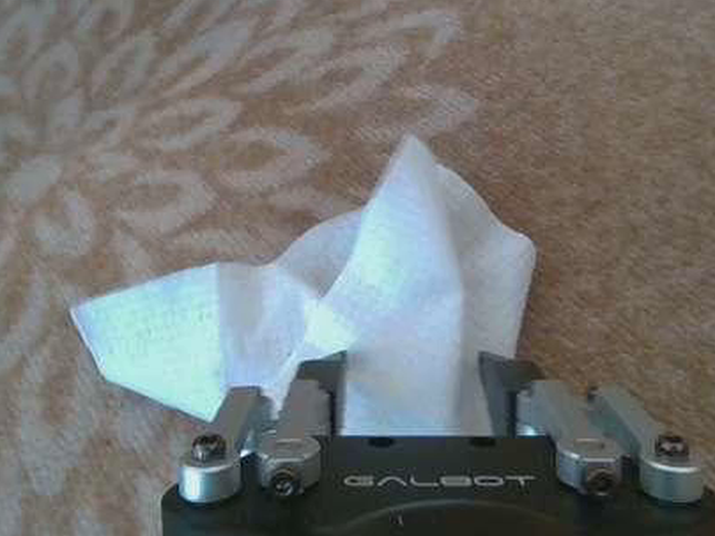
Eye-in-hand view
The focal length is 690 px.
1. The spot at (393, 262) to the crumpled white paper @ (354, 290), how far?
roughly 1.6 cm
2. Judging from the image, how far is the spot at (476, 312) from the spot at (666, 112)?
Roughly 11.8 cm.
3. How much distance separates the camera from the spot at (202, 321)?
Roughly 24.9 cm.
